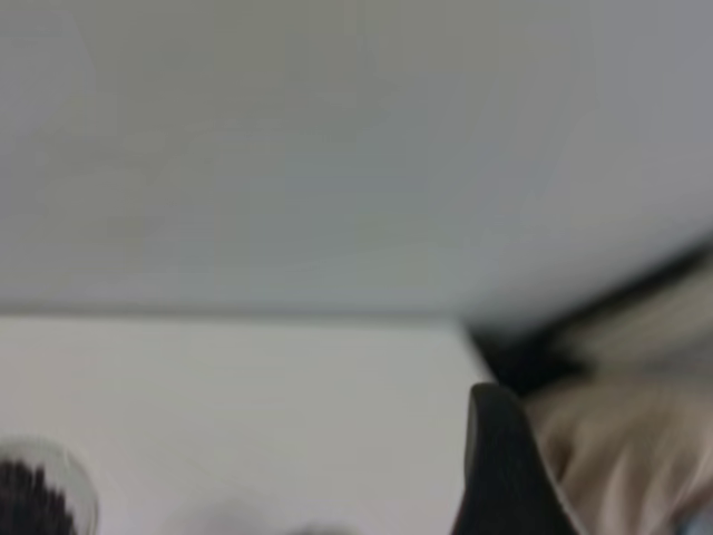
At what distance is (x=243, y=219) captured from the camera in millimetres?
543

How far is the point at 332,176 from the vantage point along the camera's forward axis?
1.765ft

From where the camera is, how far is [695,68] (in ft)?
1.972

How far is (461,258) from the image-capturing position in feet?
2.585

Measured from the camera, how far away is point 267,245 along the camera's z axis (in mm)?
595

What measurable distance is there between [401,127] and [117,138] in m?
0.205

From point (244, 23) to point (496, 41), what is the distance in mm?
183

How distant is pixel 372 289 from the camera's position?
0.768m

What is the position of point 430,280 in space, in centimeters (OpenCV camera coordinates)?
(7.9, 0.6, 81.0)

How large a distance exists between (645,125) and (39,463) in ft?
1.926

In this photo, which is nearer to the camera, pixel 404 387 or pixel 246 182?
pixel 246 182

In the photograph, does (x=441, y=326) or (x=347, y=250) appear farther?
(x=441, y=326)

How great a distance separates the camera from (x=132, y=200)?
1.549ft

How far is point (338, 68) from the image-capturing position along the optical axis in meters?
0.431

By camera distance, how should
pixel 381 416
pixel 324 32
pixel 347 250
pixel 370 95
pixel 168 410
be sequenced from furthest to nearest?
1. pixel 381 416
2. pixel 347 250
3. pixel 168 410
4. pixel 370 95
5. pixel 324 32

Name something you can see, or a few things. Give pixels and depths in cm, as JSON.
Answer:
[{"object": "coffee cup", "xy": [39, 490], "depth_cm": 39.4}]

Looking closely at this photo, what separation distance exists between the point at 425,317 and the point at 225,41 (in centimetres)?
59.4

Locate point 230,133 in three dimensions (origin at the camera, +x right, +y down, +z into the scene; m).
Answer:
(-0.088, -0.093, 0.448)
